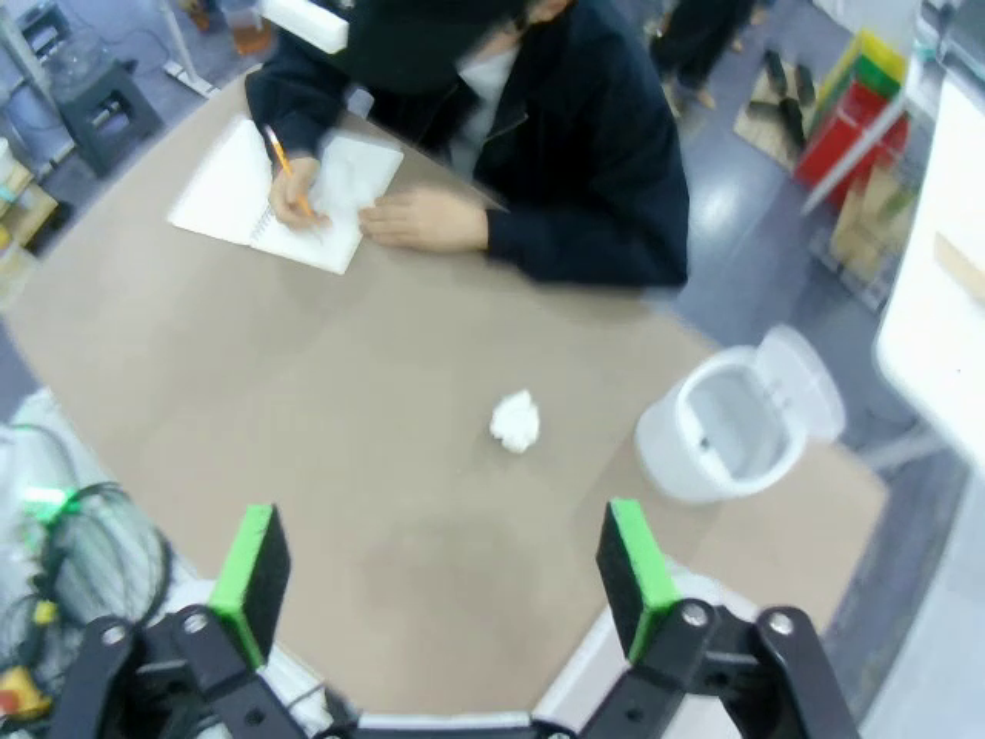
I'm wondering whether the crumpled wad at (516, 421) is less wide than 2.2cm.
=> No.
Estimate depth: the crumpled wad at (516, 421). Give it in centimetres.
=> 60.1cm.
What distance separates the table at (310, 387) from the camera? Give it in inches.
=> 24.7in.
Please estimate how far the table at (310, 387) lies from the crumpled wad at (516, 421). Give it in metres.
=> 0.241m.
